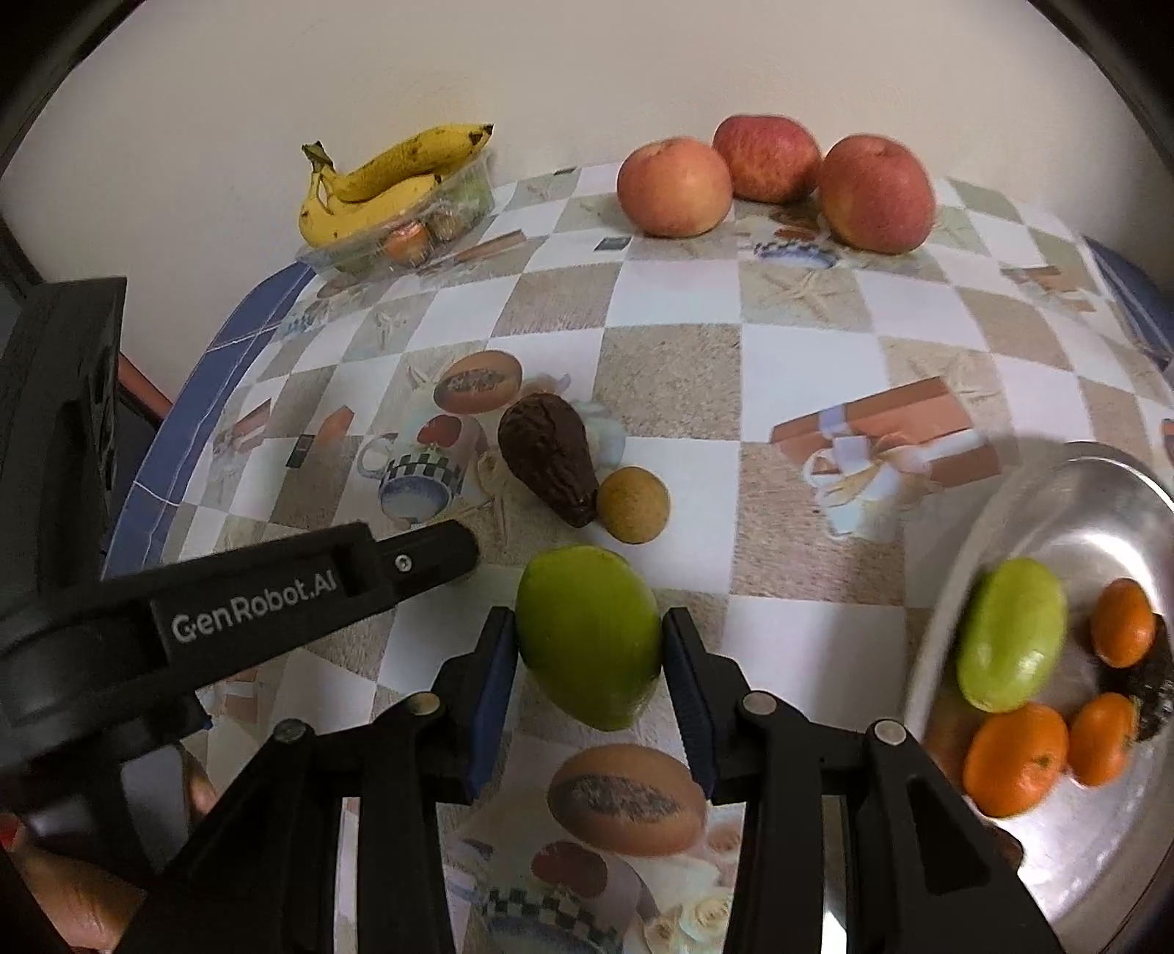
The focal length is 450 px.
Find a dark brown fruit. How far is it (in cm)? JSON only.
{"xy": [540, 432], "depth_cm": 16.3}
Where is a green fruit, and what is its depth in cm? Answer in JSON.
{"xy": [588, 621], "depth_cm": 10.3}
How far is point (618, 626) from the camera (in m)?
0.103
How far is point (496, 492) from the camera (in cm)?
19.2
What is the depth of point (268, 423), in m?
0.281
